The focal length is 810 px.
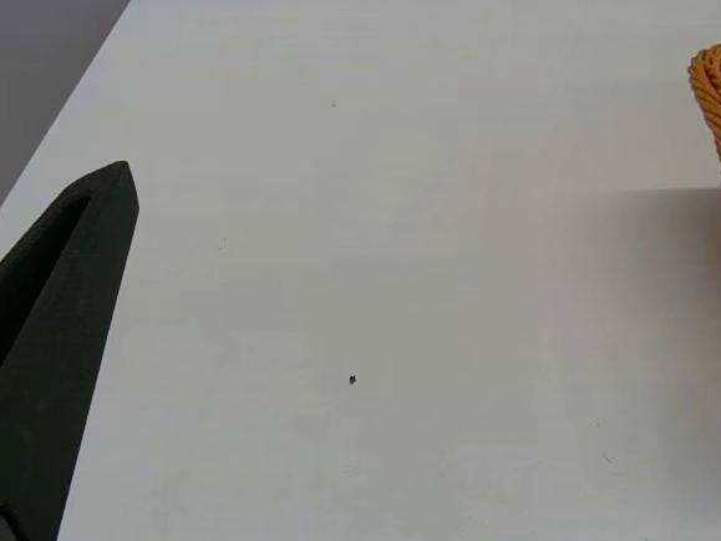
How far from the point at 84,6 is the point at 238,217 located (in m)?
0.420

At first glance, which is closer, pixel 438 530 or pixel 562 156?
pixel 438 530

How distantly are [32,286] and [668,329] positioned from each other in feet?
1.126

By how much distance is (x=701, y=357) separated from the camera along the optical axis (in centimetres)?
37.0

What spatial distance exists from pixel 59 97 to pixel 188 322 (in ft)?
1.725

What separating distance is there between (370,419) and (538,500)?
0.079 m

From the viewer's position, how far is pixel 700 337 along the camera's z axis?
0.379 metres

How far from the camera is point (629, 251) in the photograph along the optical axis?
424mm

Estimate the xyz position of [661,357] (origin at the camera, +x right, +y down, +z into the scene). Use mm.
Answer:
(140, 40, 372)

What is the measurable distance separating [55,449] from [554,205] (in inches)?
15.68

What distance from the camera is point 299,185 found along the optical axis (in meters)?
0.485

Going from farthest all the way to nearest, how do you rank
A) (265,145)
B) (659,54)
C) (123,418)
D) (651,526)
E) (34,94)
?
1. (34,94)
2. (659,54)
3. (265,145)
4. (123,418)
5. (651,526)

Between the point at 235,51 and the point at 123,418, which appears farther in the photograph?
the point at 235,51

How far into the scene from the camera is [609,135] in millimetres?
504

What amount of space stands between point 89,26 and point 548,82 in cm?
46.7

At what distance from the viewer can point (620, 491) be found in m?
0.323

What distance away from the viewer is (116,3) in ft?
2.496

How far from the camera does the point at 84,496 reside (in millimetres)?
338

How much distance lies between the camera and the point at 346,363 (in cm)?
38.1

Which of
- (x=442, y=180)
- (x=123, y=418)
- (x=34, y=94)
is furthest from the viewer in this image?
(x=34, y=94)

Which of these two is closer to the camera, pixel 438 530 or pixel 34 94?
pixel 438 530

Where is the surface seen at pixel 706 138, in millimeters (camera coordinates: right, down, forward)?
(220, -83, 496)

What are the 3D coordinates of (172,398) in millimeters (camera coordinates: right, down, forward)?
(-85, 57, 372)
